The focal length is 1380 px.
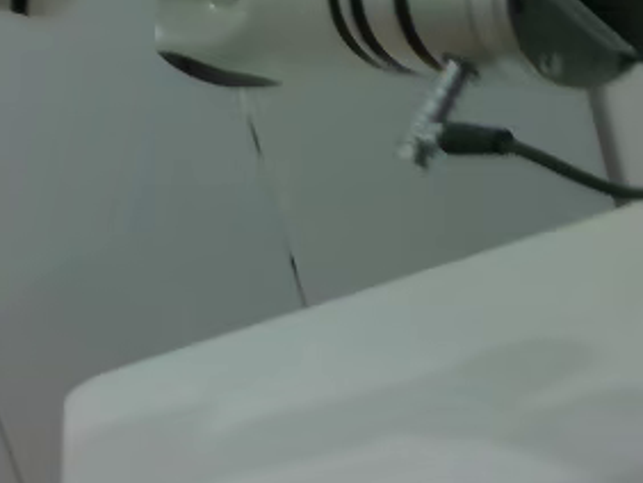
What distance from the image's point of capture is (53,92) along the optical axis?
4.894 feet

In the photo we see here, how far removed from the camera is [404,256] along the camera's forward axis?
1.56 metres

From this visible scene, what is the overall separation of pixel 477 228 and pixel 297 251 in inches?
8.04

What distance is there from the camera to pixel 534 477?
493 mm

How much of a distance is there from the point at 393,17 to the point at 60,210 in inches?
47.99

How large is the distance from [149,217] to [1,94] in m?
0.21

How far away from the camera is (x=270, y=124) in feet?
4.95

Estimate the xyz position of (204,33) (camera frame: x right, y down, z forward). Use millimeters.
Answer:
(-35, -62, 406)

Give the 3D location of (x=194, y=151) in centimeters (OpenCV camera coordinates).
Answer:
(-14.0, -9.9, 151.7)

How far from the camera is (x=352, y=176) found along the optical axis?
152.9cm

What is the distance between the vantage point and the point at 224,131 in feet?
4.96

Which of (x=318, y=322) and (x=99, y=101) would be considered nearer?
(x=318, y=322)

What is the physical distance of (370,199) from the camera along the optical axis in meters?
1.54

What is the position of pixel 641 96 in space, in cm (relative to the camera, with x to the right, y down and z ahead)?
(32.1, -14.5, 138.4)

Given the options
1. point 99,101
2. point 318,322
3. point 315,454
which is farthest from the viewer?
point 99,101

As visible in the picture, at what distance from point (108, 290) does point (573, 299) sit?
97.6cm

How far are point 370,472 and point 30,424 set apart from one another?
1141 mm

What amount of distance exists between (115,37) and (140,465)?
94.6 cm

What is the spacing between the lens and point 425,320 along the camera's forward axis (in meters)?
0.68

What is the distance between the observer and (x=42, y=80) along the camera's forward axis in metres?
1.49

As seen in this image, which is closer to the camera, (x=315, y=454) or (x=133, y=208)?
(x=315, y=454)

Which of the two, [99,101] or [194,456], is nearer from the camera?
[194,456]

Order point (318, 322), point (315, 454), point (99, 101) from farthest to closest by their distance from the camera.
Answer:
point (99, 101), point (318, 322), point (315, 454)
